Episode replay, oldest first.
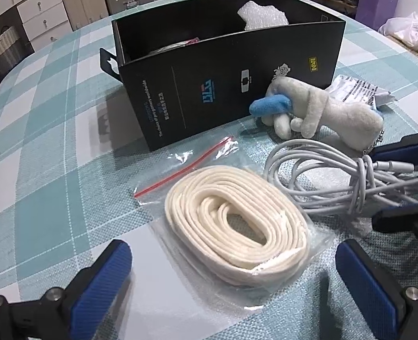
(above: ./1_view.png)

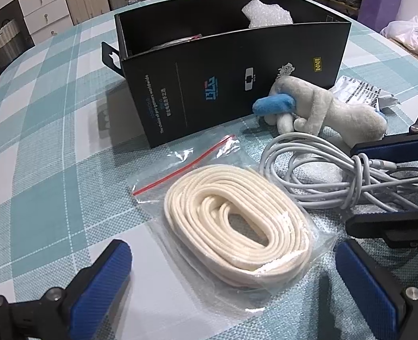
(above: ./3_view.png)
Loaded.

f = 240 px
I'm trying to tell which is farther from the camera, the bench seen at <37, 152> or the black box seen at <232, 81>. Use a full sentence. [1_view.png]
Ranking the bench seen at <37, 152> and the black box seen at <232, 81> by depth, the farther comes out as the bench.
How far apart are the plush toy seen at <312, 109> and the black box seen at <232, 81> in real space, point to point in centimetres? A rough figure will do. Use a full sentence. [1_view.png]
The distance of the plush toy seen at <312, 109> from the black box seen at <232, 81> is about 6 cm.
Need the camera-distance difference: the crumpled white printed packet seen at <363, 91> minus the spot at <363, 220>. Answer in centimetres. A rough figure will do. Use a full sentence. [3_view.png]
The distance from the camera to the crumpled white printed packet seen at <363, 91> minus the distance to the spot at <363, 220> comes out to 9 cm.
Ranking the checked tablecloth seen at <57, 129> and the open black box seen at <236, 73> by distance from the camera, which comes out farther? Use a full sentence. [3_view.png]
Of the checked tablecloth seen at <57, 129> and the open black box seen at <236, 73>, the camera is farther from the checked tablecloth.
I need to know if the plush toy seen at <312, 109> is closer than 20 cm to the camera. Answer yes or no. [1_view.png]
yes
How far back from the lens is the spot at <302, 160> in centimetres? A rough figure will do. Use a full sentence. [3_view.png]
The spot at <302, 160> sits 14 cm from the camera.
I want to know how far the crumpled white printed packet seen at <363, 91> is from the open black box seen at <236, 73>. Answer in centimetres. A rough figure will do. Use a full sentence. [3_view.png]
The Euclidean distance from the crumpled white printed packet seen at <363, 91> to the open black box seen at <236, 73> measures 14 cm.
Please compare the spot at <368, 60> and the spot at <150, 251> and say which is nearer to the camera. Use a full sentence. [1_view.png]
Measured from the camera, the closer of the spot at <368, 60> and the spot at <150, 251> is the spot at <150, 251>.
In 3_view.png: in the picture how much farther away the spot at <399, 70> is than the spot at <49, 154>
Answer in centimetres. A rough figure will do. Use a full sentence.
The depth of the spot at <399, 70> exceeds that of the spot at <49, 154> by 5 cm.
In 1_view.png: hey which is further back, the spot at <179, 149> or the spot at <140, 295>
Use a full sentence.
In terms of distance to the camera, between the spot at <179, 149> and the spot at <140, 295> the larger belongs to the spot at <179, 149>.
